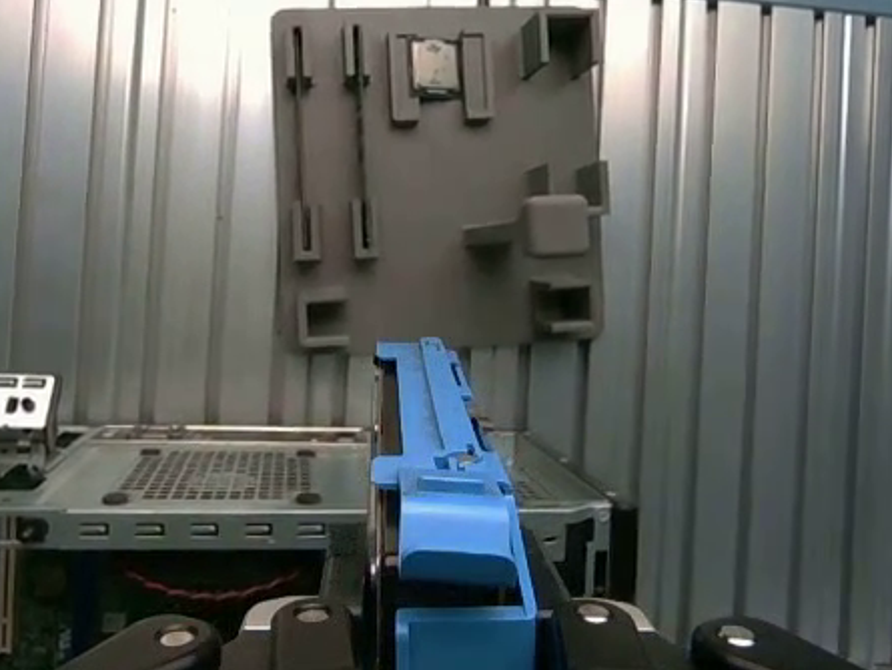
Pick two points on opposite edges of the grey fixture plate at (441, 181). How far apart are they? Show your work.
Physical size ≈ 20.3 cm
Opposite edges: (277, 183), (608, 174)
Apparent size = √((608 − 277)² + (183 − 174)²) = 331 px
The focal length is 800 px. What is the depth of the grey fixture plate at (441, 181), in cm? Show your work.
Depth = focal length × physical size ÷ apparent size = 800 × 20.3 ÷ 331 = 49.1 cm
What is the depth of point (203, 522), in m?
0.325
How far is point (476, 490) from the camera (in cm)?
12.4
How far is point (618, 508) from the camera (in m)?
0.349
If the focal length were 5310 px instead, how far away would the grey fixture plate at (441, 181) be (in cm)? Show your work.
Depth = focal length × physical size ÷ apparent size = 5310 × 20.3 ÷ 331 = 325.7 cm
